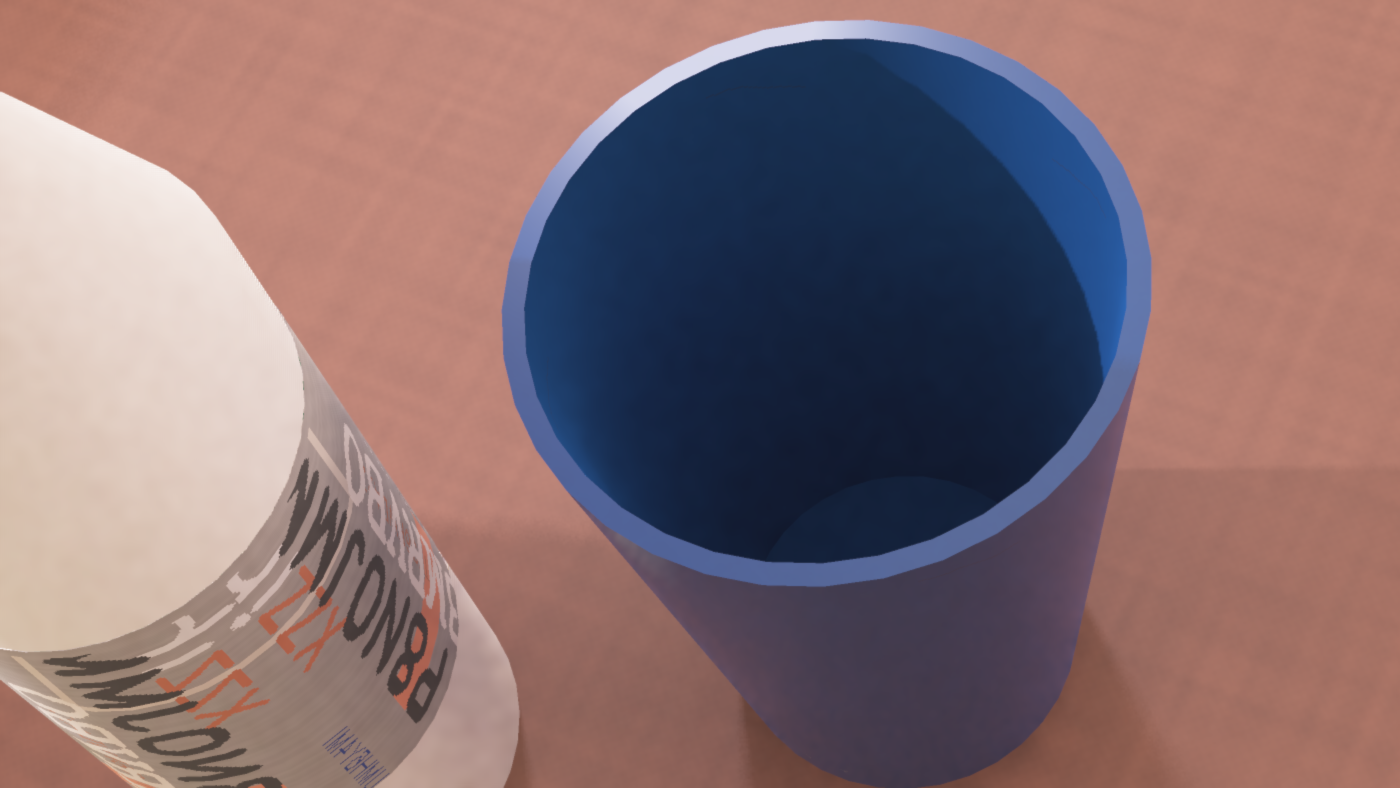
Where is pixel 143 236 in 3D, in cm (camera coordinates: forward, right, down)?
(26.2, -6.4, -1.8)

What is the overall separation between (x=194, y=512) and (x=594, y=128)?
7.6cm

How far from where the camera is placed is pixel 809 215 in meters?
0.339

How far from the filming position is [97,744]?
319mm

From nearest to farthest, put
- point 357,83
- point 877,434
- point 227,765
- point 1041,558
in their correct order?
point 1041,558 < point 227,765 < point 877,434 < point 357,83

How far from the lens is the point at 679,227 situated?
1.080 feet

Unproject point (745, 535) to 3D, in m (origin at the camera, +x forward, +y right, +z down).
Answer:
(0.385, 0.008, 0.024)

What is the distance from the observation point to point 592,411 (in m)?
0.319

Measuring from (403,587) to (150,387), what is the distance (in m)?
0.079

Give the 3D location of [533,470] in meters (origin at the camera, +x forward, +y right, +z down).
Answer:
(0.416, -0.030, 0.014)

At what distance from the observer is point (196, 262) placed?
270 mm

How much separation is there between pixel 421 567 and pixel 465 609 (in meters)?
0.028

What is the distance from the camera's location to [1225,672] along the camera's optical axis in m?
0.376

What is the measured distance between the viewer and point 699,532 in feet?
1.198

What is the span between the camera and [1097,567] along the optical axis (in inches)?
15.28

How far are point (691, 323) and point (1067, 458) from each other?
86 mm

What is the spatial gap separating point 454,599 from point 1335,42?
0.198 meters

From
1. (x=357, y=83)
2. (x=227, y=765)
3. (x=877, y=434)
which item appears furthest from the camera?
(x=357, y=83)

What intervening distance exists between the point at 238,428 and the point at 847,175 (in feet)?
0.335

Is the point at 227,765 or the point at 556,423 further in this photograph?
the point at 227,765

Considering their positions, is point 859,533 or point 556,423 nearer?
point 556,423

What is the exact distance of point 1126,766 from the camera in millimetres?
371
